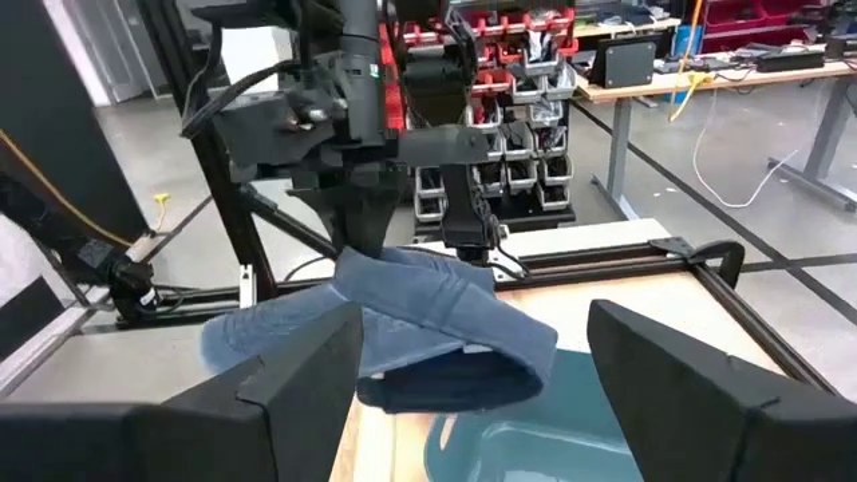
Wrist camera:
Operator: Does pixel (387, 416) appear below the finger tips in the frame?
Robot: yes
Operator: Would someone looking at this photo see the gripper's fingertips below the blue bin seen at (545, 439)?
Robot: no
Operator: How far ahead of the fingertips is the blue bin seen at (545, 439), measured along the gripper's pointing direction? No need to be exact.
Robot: approx. 28 centimeters
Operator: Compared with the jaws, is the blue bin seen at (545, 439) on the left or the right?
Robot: right
